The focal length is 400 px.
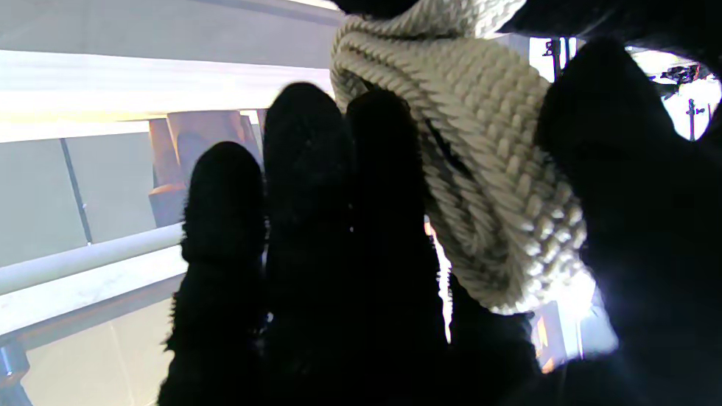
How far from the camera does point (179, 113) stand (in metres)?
0.394

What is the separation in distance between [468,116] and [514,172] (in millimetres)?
17

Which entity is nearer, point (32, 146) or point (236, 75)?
point (32, 146)

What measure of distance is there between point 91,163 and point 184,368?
0.310 m

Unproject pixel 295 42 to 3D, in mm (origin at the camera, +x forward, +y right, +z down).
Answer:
(511, -81, -204)

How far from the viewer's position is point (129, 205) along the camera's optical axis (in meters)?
0.355

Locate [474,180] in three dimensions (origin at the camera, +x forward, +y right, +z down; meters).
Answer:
(0.091, 0.026, -0.005)

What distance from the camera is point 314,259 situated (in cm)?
8.4

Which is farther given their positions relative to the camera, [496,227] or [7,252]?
[7,252]

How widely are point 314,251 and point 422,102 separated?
4.5 cm

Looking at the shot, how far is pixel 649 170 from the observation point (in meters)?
0.060

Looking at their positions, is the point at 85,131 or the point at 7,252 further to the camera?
the point at 85,131

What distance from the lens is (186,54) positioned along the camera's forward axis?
15.98 inches

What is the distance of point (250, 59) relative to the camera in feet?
1.505

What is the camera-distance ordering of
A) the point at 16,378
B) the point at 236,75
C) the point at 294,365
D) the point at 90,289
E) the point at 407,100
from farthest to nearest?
the point at 236,75 > the point at 90,289 > the point at 16,378 > the point at 407,100 > the point at 294,365

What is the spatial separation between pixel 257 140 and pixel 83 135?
0.526ft

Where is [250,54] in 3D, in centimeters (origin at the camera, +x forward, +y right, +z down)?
(46.0, -12.4, -16.9)

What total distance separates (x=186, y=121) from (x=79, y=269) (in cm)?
15.7

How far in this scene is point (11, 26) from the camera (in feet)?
1.023

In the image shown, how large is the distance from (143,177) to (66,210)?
0.062 m

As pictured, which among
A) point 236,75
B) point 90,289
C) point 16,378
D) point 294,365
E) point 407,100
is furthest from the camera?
point 236,75

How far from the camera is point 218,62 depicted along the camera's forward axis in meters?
0.430

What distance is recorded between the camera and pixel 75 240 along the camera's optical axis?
0.325 meters
